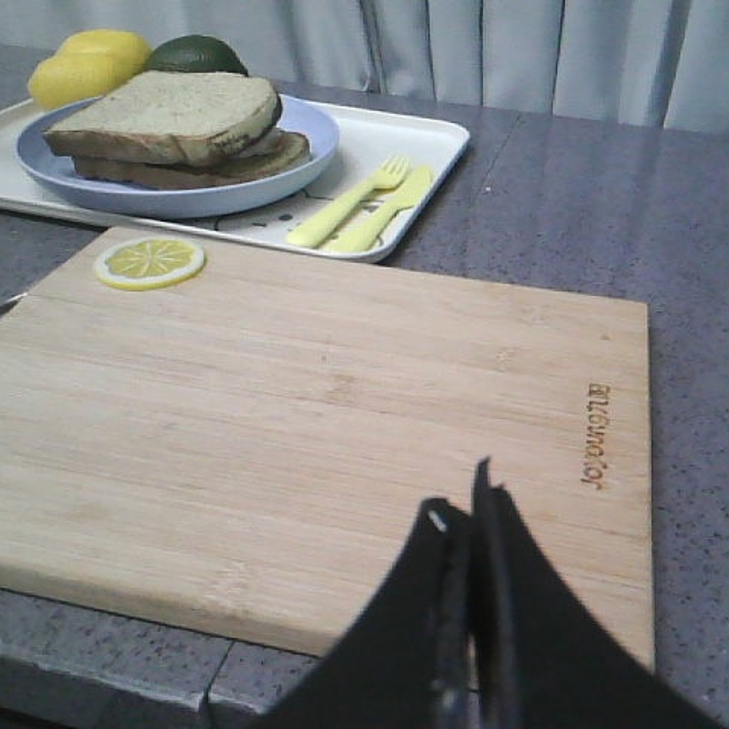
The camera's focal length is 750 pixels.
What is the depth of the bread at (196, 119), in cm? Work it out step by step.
Actual size: about 14.6 cm
Edges: (69, 116), (275, 121)
Size in pixels = sqrt((275 - 69)^2 + (121 - 116)^2) = 206 px
Distance = focal length * actual size / size in pixels = 750 * 14.6 / 206 = 53.2 cm
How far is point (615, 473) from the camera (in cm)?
31.3
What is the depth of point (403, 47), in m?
0.745
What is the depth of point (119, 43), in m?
0.660
